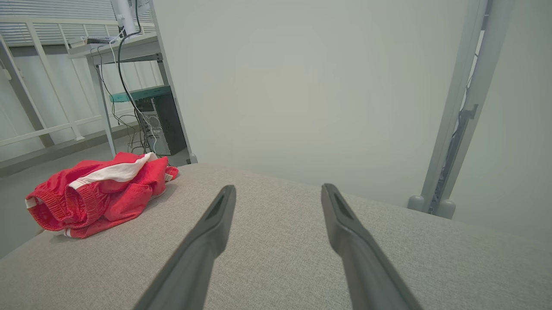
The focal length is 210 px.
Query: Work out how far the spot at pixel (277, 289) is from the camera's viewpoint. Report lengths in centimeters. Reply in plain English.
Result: The spot at pixel (277, 289) sits about 24.1 centimetres away.
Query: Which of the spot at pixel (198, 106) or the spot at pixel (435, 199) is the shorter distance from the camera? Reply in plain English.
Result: The spot at pixel (435, 199), it seems.
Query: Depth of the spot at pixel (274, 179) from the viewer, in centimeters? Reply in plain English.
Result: Maybe 52.2 centimetres.
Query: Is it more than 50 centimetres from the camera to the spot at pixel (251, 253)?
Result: No.
